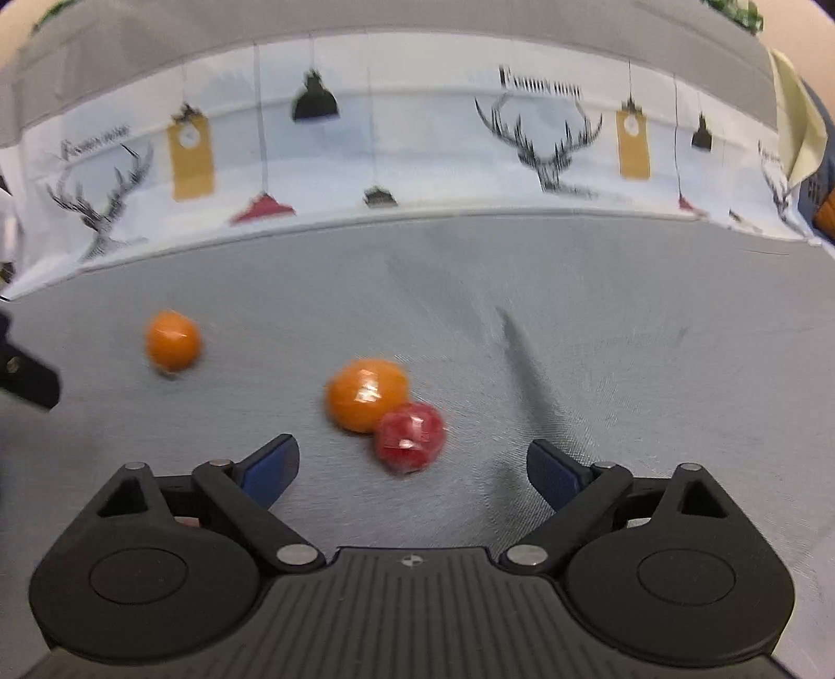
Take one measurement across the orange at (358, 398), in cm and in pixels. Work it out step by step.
Actual size ≈ 4.0 cm
Opposite edges: (334, 420), (397, 365)
Apparent size = √((397 - 334)² + (420 - 365)²) = 84 px
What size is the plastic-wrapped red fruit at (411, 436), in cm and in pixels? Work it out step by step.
Actual size ≈ 3.2 cm
Opposite edges: (377, 457), (442, 418)
Apparent size = √((442 - 377)² + (457 - 418)²) = 76 px
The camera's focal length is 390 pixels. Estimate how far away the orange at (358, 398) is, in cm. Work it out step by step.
Depth = focal length × actual size / apparent size = 390 × 4.0 / 84 = 18.6 cm
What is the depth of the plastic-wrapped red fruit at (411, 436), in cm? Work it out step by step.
Depth = focal length × actual size / apparent size = 390 × 3.2 / 76 = 16.4 cm
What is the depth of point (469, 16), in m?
0.360
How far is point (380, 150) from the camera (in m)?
0.429
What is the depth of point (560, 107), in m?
0.429
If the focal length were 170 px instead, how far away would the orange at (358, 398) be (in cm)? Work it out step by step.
Depth = focal length × actual size / apparent size = 170 × 4.0 / 84 = 8.1 cm
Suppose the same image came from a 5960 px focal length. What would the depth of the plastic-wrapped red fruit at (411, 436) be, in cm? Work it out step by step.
Depth = focal length × actual size / apparent size = 5960 × 3.2 / 76 = 250.9 cm
